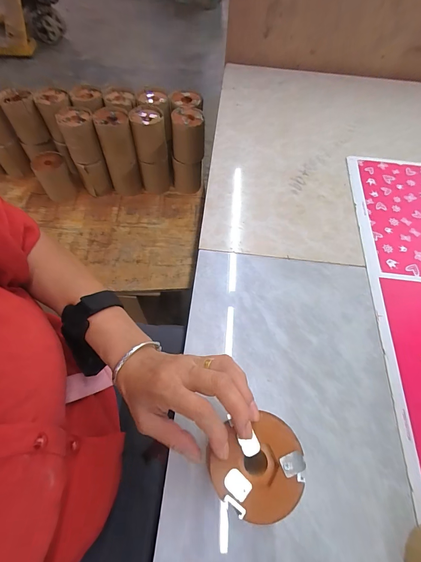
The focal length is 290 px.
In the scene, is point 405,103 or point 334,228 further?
point 405,103

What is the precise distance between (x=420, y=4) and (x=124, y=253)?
91.0 cm

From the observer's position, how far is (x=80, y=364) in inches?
12.86

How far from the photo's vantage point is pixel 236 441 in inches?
9.57

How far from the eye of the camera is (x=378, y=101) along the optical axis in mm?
687

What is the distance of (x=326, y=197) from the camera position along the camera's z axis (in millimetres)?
534

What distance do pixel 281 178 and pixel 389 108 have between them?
36.5cm

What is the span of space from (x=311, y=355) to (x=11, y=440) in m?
0.329

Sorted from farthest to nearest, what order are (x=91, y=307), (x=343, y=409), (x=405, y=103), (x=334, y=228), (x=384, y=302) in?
(x=405, y=103)
(x=334, y=228)
(x=384, y=302)
(x=343, y=409)
(x=91, y=307)

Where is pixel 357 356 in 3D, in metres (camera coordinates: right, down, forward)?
(0.197, 0.101, 0.383)

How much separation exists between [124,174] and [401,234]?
0.696 meters

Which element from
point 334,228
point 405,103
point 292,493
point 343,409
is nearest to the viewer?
point 292,493

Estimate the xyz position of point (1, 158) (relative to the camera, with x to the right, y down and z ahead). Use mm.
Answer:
(-610, -356, 833)

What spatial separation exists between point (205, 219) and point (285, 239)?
0.138 meters

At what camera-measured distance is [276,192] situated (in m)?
0.528

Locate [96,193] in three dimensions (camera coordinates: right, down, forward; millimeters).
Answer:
(-343, -262, 860)

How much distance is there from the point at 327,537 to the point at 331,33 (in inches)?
40.22

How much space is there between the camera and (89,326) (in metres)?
0.294

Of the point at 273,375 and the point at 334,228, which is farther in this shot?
the point at 334,228

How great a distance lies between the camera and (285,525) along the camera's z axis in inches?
11.69

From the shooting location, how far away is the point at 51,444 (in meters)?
0.237

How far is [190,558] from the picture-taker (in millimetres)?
280
